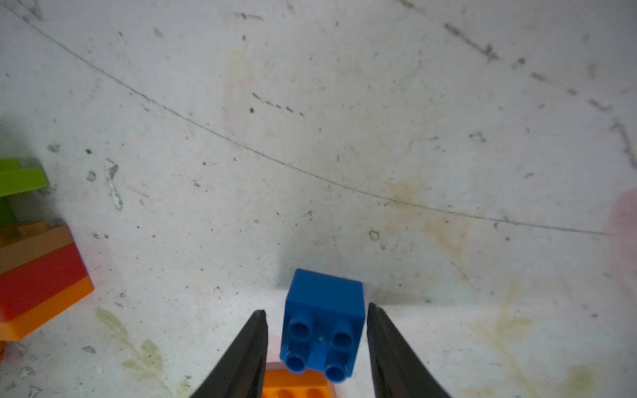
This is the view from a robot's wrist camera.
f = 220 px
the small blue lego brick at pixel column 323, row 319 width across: 3.0 centimeters.
